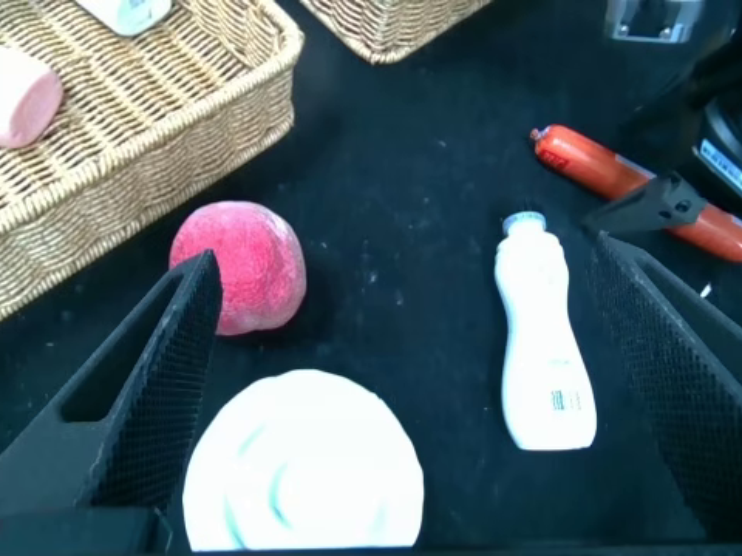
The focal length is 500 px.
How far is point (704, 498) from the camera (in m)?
0.082
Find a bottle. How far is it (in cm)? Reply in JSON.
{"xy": [547, 394], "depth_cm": 25.5}
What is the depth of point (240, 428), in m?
0.224
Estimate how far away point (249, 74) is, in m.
0.266
